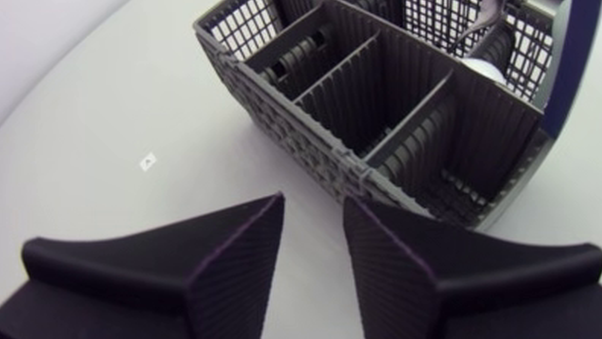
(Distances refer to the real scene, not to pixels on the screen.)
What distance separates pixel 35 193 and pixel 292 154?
35.4 centimetres

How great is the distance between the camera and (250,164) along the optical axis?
0.296 metres

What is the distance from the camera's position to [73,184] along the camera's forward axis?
0.340 meters

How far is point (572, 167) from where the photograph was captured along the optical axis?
21.7 centimetres

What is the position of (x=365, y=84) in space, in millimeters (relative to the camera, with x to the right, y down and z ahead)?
(43, -56, 219)

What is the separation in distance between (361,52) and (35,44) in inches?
23.19

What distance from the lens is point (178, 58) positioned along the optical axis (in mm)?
394

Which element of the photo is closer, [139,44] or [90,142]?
[90,142]

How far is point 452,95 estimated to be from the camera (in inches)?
7.09

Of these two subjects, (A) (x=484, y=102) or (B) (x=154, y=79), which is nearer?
(A) (x=484, y=102)

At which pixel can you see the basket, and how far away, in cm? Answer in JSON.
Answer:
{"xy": [359, 95], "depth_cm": 22.2}

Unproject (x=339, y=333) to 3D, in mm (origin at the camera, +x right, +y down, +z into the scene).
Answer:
(25, 113, 216)

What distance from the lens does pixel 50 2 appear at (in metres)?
0.430

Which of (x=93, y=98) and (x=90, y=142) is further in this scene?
(x=93, y=98)

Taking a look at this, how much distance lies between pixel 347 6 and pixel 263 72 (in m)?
0.070

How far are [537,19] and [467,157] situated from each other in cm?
10.5

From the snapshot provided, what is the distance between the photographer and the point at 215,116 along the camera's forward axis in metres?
0.333

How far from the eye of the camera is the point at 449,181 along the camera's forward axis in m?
0.236
